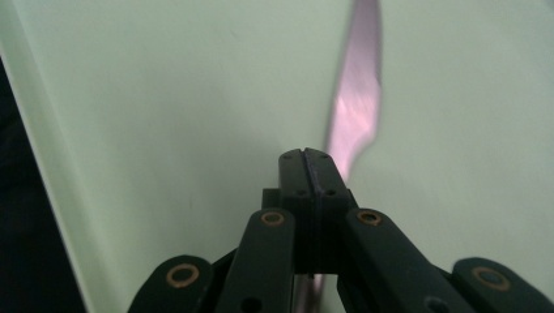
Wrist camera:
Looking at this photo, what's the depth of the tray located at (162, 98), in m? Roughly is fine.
0.16
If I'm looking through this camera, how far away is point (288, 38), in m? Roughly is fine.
0.15
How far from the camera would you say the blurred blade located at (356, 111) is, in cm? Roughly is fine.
14
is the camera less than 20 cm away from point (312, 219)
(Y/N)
Y.
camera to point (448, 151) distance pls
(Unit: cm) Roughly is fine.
13
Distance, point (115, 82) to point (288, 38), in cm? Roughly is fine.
10
